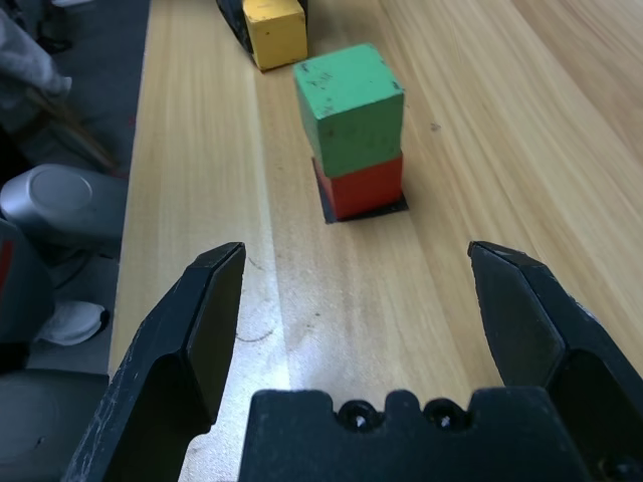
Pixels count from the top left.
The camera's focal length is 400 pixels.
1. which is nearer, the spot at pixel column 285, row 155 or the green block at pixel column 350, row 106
The green block at pixel column 350, row 106 is nearer the lens.
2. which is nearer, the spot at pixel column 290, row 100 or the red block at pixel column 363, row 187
The red block at pixel column 363, row 187 is nearer the lens.
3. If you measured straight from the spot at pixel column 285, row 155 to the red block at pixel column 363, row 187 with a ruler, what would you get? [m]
About 0.072 m apart.
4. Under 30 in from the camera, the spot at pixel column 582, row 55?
Yes.
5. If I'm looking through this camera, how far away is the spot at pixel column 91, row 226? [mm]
Somewhere near 436 mm.
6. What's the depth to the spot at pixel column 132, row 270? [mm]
225 mm or so.
